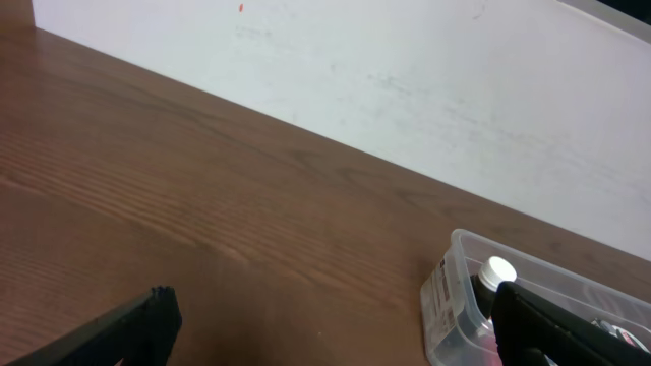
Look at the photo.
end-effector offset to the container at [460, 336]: 121 mm right; 185 mm down; 138 mm forward
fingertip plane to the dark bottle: 175 mm
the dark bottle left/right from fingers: 160 mm right
